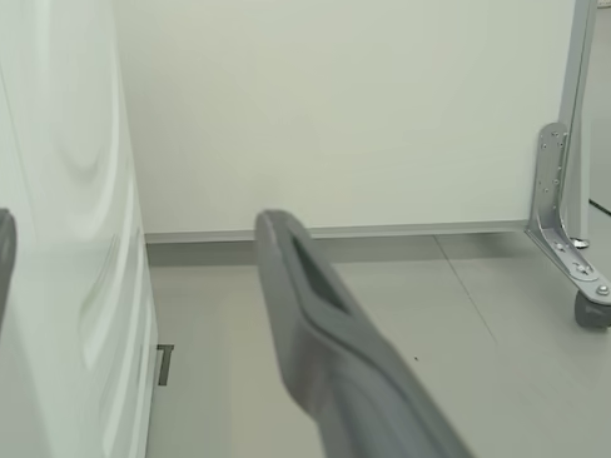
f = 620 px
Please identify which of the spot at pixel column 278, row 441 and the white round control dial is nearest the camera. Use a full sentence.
I don't see the white round control dial anywhere in the frame.
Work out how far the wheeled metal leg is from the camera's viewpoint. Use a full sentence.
The range from the camera to the wheeled metal leg is 98.1 cm.
